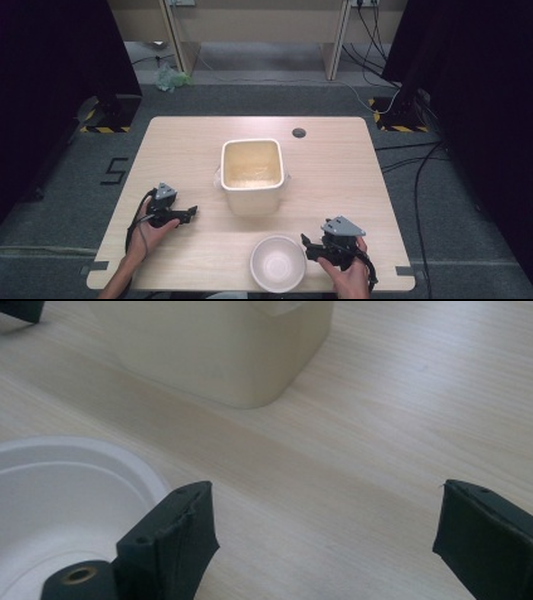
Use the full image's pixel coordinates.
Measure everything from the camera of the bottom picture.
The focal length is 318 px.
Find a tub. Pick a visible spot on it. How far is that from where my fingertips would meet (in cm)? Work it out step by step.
Where the fingertips would meet: pixel (321, 493), depth ≈ 11.2 cm
Tub: pixel (222, 345), depth ≈ 18.2 cm
Ahead = object depth - fingertip depth = 18.2 - 11.2 = 7.0 cm
Right of the fingertips ≈ -5.2 cm
Down from the fingertips ≈ -8.2 cm
Straight-line distance = √(ahead² + right² + down²) = √(7.0² + (-5.2)² + (-8.2)²) = 12.0 cm
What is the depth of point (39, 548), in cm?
16.0
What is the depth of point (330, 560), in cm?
16.0
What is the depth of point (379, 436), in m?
0.210
